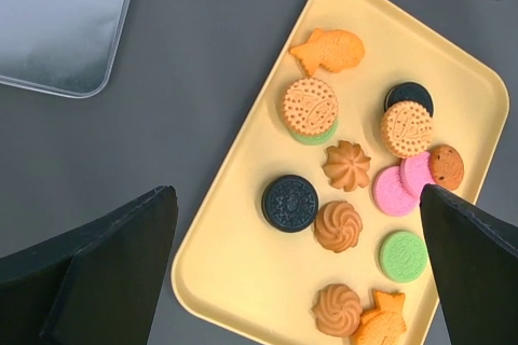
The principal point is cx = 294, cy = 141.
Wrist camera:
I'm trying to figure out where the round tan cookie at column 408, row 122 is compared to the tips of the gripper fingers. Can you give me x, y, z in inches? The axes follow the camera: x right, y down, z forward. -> (3.7, -1.4, 8.1)
